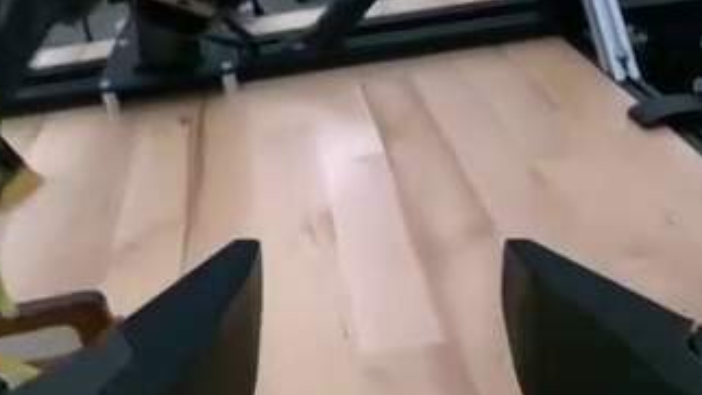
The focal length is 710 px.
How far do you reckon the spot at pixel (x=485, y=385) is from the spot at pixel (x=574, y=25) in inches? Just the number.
16.5
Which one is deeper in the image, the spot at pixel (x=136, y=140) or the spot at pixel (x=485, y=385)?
spot at pixel (x=136, y=140)
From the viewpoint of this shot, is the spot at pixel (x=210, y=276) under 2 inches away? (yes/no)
No
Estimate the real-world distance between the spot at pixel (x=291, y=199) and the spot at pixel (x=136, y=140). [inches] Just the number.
6.6
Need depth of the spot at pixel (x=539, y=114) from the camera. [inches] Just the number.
20.5
